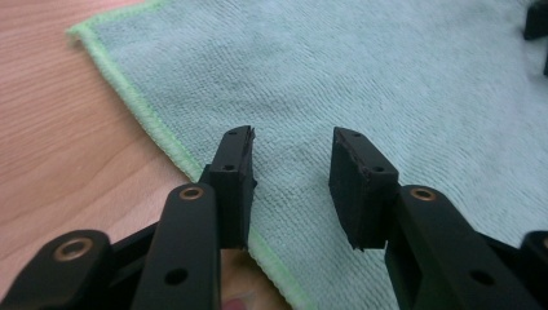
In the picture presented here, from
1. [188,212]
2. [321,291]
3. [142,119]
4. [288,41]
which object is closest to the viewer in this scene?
[188,212]

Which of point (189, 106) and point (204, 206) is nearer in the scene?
point (204, 206)

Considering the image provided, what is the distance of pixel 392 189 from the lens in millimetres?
72

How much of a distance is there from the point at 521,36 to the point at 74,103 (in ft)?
0.818

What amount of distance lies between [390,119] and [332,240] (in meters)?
0.062

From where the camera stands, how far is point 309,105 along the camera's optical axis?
0.117 m

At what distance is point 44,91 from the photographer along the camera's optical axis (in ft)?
0.380

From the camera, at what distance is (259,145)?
0.104m

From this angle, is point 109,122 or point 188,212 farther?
point 109,122

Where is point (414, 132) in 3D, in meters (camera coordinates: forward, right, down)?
(0.119, 0.061, -0.009)

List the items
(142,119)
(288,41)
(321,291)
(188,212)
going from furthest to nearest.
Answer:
(288,41) > (142,119) > (321,291) > (188,212)

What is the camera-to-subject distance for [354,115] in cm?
11.9

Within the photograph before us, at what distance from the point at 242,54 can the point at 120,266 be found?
0.096m

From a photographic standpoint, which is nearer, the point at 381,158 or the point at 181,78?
the point at 381,158

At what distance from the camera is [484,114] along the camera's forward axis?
0.134 m

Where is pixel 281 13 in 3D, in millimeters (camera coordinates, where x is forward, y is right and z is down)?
(150, 5, -76)

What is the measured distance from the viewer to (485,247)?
5.4cm

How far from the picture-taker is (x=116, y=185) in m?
0.103

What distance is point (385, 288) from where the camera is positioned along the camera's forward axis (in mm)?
86

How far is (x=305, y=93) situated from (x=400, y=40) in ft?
0.244

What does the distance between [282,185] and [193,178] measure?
0.031 m

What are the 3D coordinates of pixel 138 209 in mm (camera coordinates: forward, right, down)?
(100, -48, 20)

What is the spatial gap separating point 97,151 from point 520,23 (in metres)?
0.254
